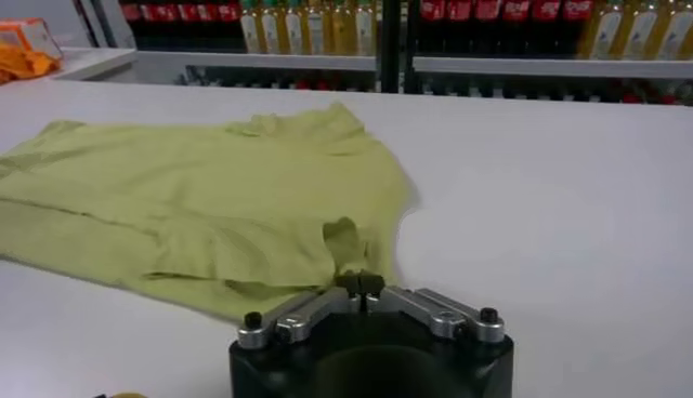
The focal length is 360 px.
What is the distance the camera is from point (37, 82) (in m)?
0.742

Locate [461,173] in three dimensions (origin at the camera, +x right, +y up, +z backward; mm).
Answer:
(125, 33, -401)

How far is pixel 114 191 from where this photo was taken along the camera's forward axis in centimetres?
39.2

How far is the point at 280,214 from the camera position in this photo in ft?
1.134

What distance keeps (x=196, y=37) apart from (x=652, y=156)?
1249mm

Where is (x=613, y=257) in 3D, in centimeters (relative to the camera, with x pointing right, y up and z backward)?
(21.6, -4.5, -29.2)

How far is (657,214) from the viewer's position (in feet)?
1.094

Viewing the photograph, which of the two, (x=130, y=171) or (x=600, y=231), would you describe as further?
(x=130, y=171)

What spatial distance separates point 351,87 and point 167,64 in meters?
0.641

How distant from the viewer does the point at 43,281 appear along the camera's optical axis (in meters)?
0.294

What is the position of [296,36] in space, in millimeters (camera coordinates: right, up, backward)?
(-166, 510, -1092)

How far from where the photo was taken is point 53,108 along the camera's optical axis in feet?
2.021

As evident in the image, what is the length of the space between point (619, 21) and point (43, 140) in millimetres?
1229

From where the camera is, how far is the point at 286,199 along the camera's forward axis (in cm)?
37.0

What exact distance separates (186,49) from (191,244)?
1122mm

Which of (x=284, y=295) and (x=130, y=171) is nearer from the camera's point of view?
(x=284, y=295)

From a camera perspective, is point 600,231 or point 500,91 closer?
point 600,231

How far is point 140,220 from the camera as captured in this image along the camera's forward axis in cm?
34.4

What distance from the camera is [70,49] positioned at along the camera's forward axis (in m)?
1.006

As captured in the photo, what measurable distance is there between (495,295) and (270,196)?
233 millimetres

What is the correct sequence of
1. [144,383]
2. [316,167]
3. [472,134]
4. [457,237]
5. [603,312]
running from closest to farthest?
[144,383], [603,312], [457,237], [316,167], [472,134]

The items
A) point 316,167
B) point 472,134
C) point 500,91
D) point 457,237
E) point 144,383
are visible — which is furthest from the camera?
point 500,91

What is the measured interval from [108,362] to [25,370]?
0.050 metres
